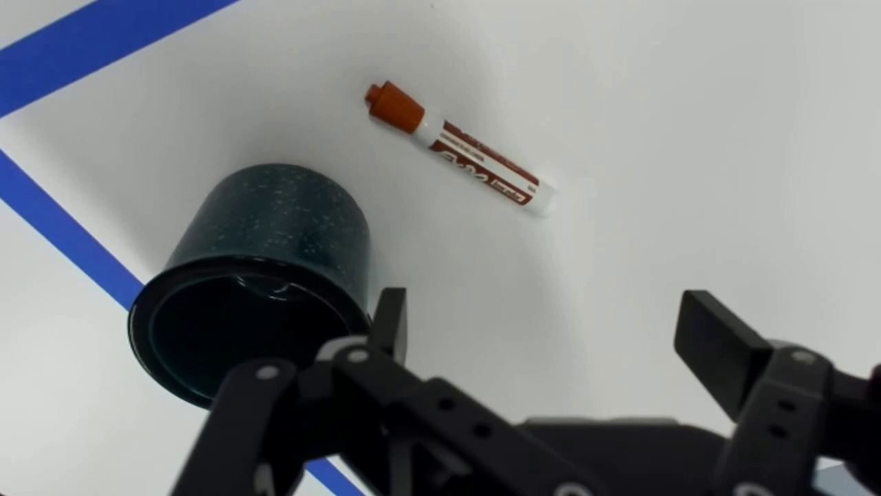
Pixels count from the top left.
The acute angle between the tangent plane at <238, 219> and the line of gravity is 2°.
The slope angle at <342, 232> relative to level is 86°.
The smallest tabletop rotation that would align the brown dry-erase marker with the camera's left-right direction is 36°.
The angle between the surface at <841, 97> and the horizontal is 0°.
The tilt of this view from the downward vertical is 36°.
